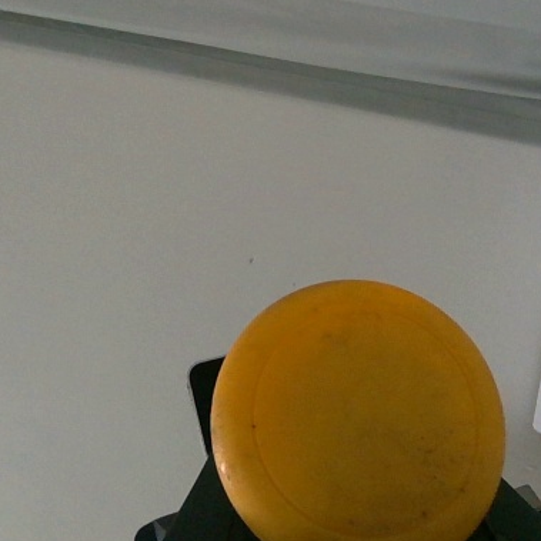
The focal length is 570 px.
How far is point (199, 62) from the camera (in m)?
0.790
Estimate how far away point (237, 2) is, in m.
0.651
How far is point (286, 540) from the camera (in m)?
0.064
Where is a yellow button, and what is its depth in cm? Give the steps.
Position in the image: (359, 417)
Endpoints: (211, 431), (503, 431)
Size in the image = 503 - 211 = 292 px
Actual size: about 3.5 cm
Depth = focal length * actual size / size in the image = 570 * 3.5 / 292 = 6.8 cm
